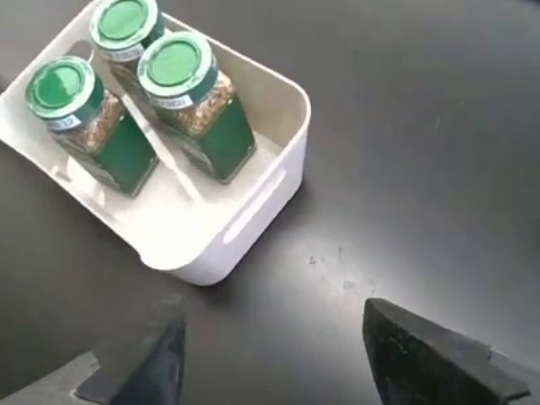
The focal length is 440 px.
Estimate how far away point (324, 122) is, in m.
0.34
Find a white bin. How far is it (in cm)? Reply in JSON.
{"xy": [193, 221], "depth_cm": 33.6}
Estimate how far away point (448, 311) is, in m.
0.28
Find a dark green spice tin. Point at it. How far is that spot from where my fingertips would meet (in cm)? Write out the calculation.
Where the fingertips would meet: pixel (276, 313), depth: about 10.9 cm
Dark green spice tin: pixel (91, 125), depth: about 27.1 cm
Ahead = object depth - fingertip depth = 27.1 - 10.9 = 16.2 cm
Right of the fingertips: about -10.0 cm
Down from the fingertips: about -9.0 cm
Distance = sqrt(ahead^2 + right^2 + down^2) = sqrt(16.2^2 + (-10.0)^2 + (-9.0)^2) = 21.1 cm
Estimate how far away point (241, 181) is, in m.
0.34
